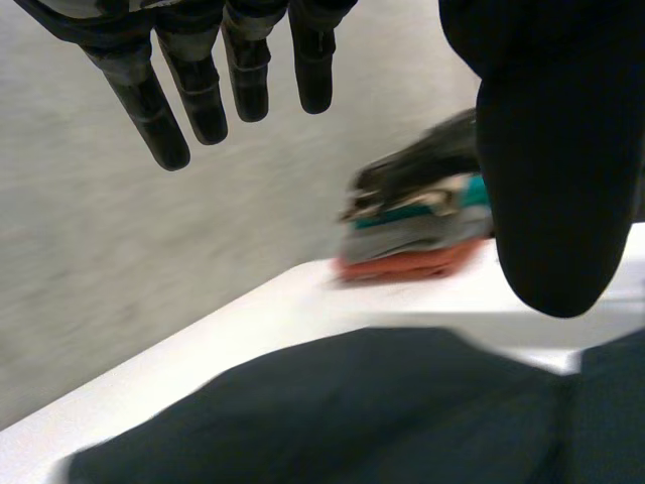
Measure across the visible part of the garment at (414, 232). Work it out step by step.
Real size ≈ 4.7 cm
Edge pixels: (412, 218), (417, 250)
Size in pixels = √((417 - 412)² + (250 - 218)²) = 32 px
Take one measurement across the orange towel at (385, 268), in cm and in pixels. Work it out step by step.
Real size ≈ 21.5 cm
Edge pixels: (340, 275), (470, 256)
Size in pixels = √((470 - 340)² + (275 - 256)²) = 131 px
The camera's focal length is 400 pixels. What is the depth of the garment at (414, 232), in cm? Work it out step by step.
Depth = focal length × real size / size in pixels = 400 × 4.7 / 32 = 58.8 cm
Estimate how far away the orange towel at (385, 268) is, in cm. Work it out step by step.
Depth = focal length × real size / size in pixels = 400 × 21.5 / 131 = 65.6 cm
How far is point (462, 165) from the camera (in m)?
0.319
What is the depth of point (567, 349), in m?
0.336
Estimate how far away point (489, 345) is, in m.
0.375
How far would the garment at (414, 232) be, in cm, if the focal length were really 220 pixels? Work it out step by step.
Depth = focal length × real size / size in pixels = 220 × 4.7 / 32 = 32.3 cm
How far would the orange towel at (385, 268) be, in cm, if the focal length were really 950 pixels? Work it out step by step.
Depth = focal length × real size / size in pixels = 950 × 21.5 / 131 = 155.9 cm
